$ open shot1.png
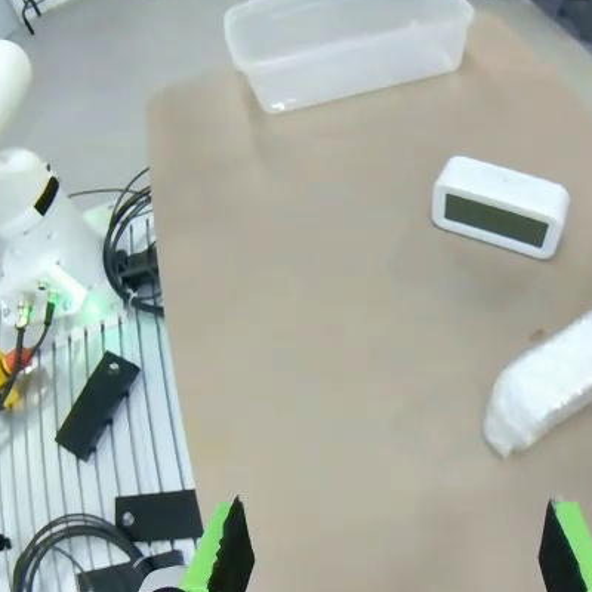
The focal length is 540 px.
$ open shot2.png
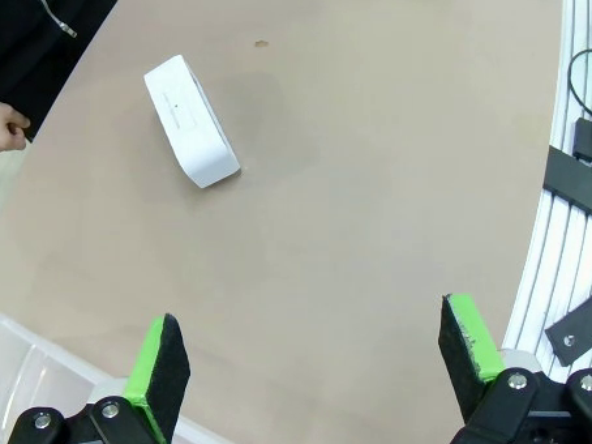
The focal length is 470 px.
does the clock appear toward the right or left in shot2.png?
Left.
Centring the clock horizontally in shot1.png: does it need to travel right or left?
Left.
